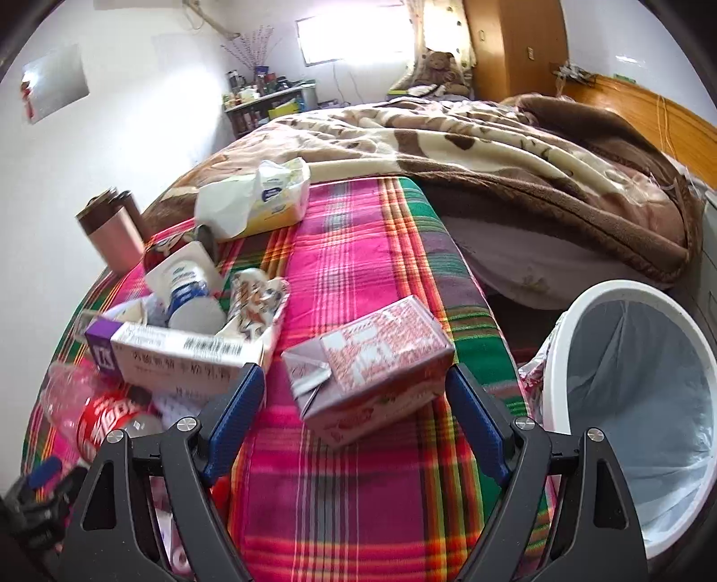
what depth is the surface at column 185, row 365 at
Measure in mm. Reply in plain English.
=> The camera is 124 mm from the surface at column 185, row 365.
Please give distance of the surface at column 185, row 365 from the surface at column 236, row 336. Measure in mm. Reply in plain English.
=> About 36 mm.
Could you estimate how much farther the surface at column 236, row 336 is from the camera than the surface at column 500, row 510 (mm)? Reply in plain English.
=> My estimate is 109 mm.
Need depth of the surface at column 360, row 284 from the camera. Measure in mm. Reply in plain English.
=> It's roughly 208 mm from the lens.
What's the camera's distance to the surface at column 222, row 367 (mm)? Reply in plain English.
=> I'd say 128 mm.
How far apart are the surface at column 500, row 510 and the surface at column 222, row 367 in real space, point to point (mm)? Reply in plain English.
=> My estimate is 133 mm.
